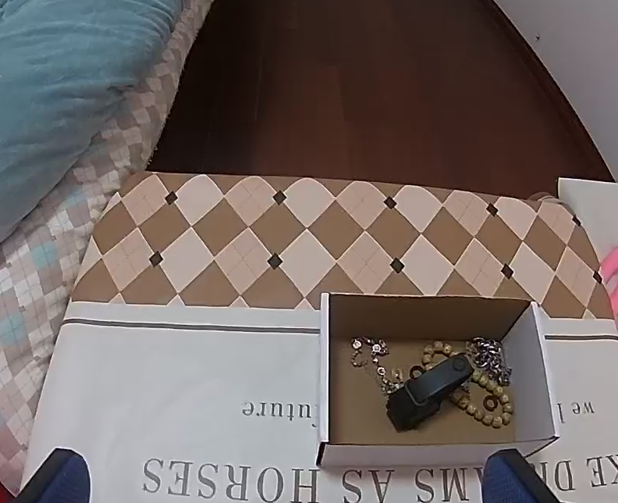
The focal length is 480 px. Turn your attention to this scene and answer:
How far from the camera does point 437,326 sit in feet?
1.317

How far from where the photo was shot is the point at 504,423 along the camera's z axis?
370 millimetres

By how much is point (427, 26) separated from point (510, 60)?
0.354 metres

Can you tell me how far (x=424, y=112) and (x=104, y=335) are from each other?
1.202 metres

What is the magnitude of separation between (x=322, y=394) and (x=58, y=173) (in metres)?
0.381

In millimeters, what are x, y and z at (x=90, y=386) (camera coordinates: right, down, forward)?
(-194, 116, 382)

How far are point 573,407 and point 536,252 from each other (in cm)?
17.7

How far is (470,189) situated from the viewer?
3.885 feet

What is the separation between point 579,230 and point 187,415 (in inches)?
18.93

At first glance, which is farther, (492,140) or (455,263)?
(492,140)

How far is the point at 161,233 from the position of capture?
0.488 meters

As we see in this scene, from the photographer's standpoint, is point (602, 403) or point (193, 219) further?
point (193, 219)

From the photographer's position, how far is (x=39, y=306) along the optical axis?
41.6 centimetres

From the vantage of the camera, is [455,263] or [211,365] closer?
[211,365]

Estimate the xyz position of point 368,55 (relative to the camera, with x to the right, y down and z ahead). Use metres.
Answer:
(0.210, -0.680, 1.559)

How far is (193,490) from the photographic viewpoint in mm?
333

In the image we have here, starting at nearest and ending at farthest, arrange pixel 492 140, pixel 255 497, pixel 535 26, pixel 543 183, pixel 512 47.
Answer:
pixel 255 497 < pixel 543 183 < pixel 492 140 < pixel 535 26 < pixel 512 47

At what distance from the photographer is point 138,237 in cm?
48.4

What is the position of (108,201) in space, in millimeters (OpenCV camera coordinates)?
(-235, -64, 530)

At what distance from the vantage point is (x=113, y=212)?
50.7 centimetres

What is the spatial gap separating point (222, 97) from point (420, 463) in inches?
49.94

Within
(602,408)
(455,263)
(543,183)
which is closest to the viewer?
(602,408)

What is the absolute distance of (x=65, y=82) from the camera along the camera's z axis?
1.495 ft
